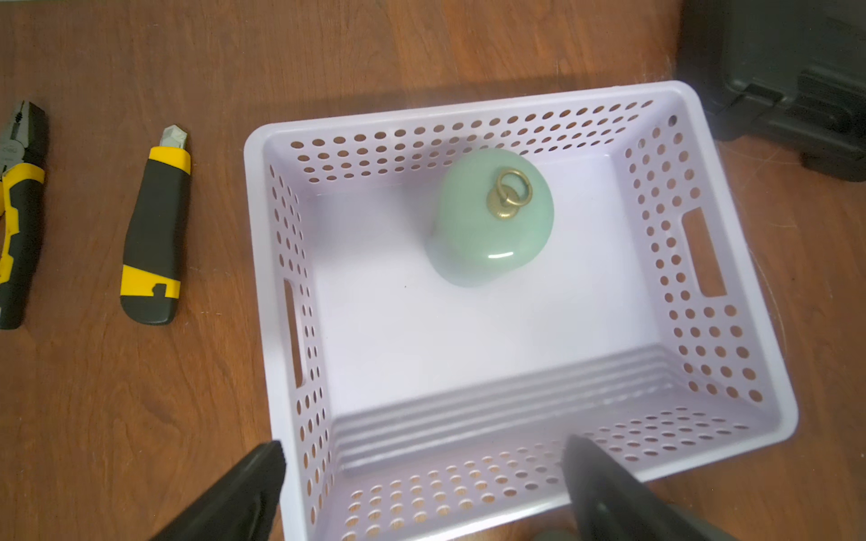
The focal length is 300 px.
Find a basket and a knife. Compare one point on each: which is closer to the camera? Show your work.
Basket: pixel (468, 111), depth ≈ 21.8 cm
Knife: pixel (154, 224), depth ≈ 24.8 cm
Compare the depths: 21.8 < 24.8
Answer: basket
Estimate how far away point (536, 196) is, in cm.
20.0
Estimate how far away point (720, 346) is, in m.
0.242
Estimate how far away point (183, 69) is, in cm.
28.8
